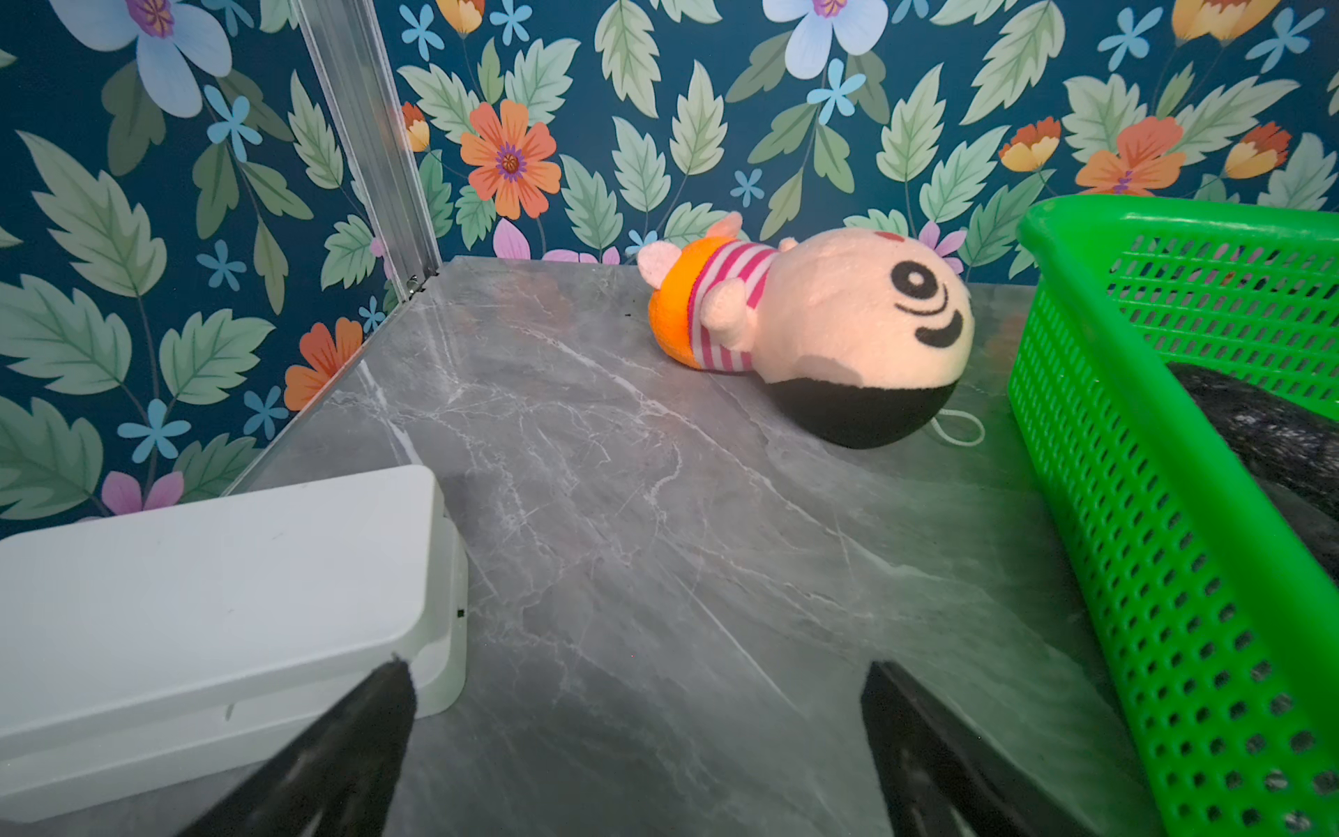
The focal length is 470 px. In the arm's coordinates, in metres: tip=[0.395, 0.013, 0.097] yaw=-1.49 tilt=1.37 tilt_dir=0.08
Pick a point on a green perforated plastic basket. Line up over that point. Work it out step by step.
Green perforated plastic basket: at (1169, 280)
Spot straight below the gripper: (647, 814)
Error right in the picture ≈ 0.296 m
Error up in the picture ≈ 0.208 m
Picture right, in the arm's axes = (cos(yaw), sin(yaw)) = (cos(-1.49), sin(-1.49)) = (0.081, -0.997)
Picture up, in the arm's axes = (-sin(yaw), cos(yaw)) = (0.997, 0.081)
Move = error right · picture right + error up · picture up = 0.296 · (0.081, -0.997) + 0.208 · (0.997, 0.081) = (0.231, -0.278) m
New position = tip + move = (0.395, 0.013) + (0.231, -0.278) = (0.626, -0.265) m
Length of the move = √(0.231² + (-0.278)²) = 0.361 m
Already lined up (within 0.02 m)? 0.361 ≥ 0.02, so no
